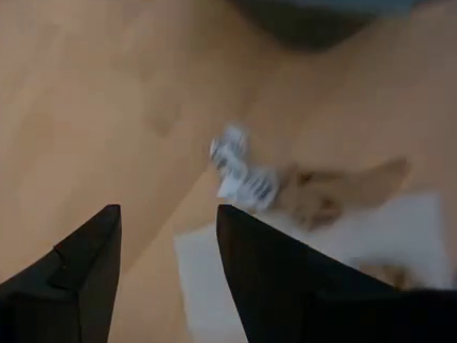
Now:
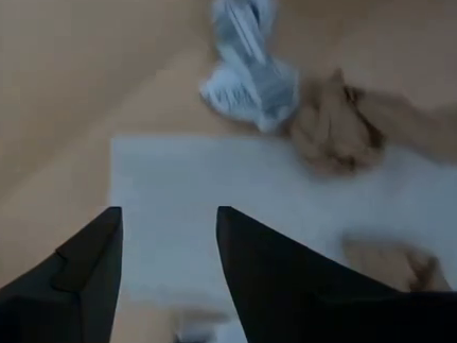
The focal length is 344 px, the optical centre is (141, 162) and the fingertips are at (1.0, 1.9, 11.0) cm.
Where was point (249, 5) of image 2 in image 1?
[230, 142]
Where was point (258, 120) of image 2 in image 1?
[255, 204]
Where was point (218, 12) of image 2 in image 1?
[212, 151]
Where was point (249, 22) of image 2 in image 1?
[232, 151]
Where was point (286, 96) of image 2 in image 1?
[268, 185]
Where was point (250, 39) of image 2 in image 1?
[236, 161]
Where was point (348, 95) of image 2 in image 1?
[302, 178]
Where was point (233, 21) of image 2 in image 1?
[222, 153]
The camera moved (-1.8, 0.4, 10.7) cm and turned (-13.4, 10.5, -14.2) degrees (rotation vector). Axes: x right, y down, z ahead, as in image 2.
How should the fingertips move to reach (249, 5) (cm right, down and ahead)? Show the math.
In image 1: (230, 142)
Lens distortion: small
With the camera's turn undone = (230, 142) rotated by (13.4, -10.5, 14.2) degrees = (180, 76)
Shift in y = 76 - 5 = 71 px
Pixels from centre = 76 - 162 = -86 px
Depth = (focal length * move down - pixels from centre * move ahead) / shift = (344 * 0.4 - (-86) * 10.7) / 71 = (137.6 - (-920.2)) / 71 = 1057.8 / 71 = 14.9 cm
Right of the camera = (x - centre x) * depth / focal length = (249 - 141) * 14.9 / 344 = 4.7 cm
Down from the camera = (y - centre y) * depth / focal length = (5 - 162) * 14.9 / 344 = -6.8 cm
From the fingertips = (right, down, depth) - fingertips = (4.7, -6.8, 14.9) - (1.0, 1.9, 11.0) = (3.7, -8.7, 3.9) cm
Between the fingers? no
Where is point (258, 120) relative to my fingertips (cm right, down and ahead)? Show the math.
In image 1: (255, 204)
Lens distortion: small
With the camera's turn undone = (255, 204) rotated by (13.4, -10.5, 14.2) degrees = (185, 142)
Shift in x = 185 - 258 = -73 px
Pixels from centre = 185 - 141 = 44 px
Depth = (focal length * move right - pixels from centre * move ahead) / shift = (344 * (-1.8) - 44 * 10.7) / (-73) = (-619.2 - 470.8) / (-73) = -1090 / (-73) = 14.9 cm
Right of the camera = (x - centre x) * depth / focal length = (258 - 141) * 14.9 / 344 = 5.1 cm
Down from the camera = (y - centre y) * depth / focal length = (120 - 162) * 14.9 / 344 = -1.8 cm
From the fingertips = (right, down, depth) - fingertips = (5.1, -1.8, 14.9) - (1.0, 1.9, 11.0) = (4.1, -3.7, 3.9) cm
Between the fingers? no
